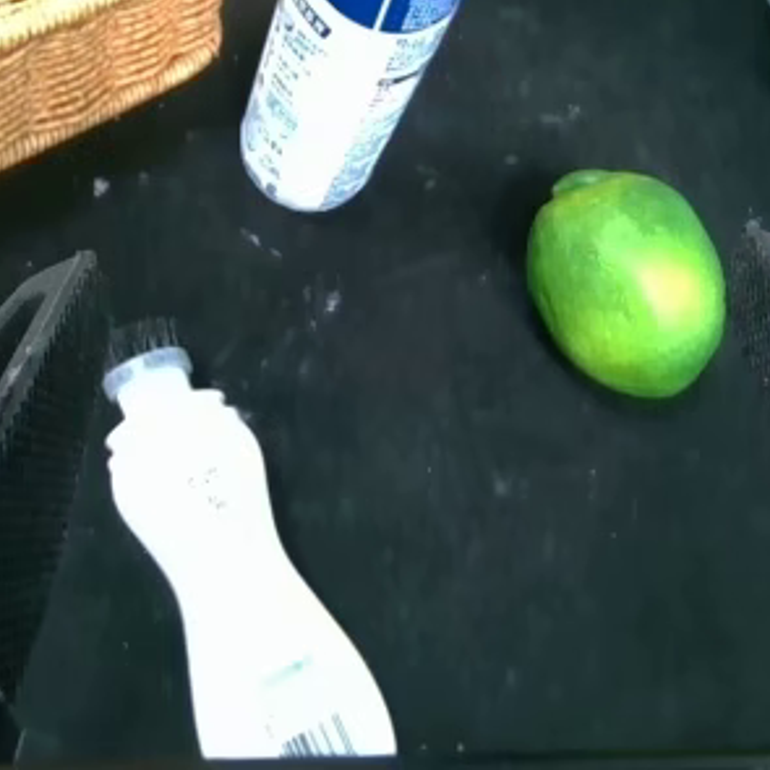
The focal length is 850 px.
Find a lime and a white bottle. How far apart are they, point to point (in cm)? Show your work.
Lime: at (622, 259), depth ≈ 27.5 cm
White bottle: at (288, 700), depth ≈ 21.3 cm
Offset across the image ≈ 15.5 cm
Depth offset = 27.5 - 21.3 = 6.2 cm
Straight-line distance = sqrt(offset across the image^2 + depth offset^2) = sqrt(15.5^2 + 6.2^2) = 16.7 cm
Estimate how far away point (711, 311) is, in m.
0.283
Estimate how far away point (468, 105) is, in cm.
35.4
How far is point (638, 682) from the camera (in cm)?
27.4
